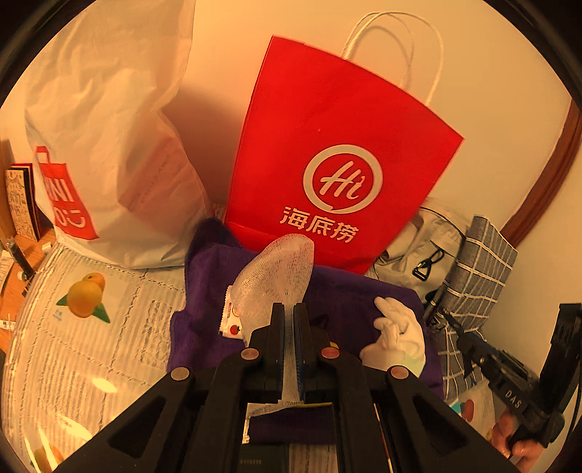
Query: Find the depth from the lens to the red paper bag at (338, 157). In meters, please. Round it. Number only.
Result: 0.20
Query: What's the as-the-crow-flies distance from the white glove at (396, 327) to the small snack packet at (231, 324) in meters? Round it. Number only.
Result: 0.21
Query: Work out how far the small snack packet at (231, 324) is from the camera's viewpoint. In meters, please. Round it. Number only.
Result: 0.24
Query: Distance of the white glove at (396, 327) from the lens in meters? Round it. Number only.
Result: 0.26
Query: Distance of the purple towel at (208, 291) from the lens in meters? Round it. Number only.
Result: 0.23
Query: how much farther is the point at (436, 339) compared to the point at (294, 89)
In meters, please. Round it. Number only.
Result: 0.13
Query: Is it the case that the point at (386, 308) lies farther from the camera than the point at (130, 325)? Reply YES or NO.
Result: YES
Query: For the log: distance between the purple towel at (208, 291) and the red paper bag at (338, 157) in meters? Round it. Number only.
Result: 0.19
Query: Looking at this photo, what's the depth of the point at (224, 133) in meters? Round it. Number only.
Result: 0.28
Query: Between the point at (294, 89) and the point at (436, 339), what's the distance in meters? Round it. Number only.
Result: 0.39
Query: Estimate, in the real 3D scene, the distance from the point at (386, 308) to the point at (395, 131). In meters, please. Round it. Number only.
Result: 0.23
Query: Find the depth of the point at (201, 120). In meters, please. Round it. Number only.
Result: 0.26
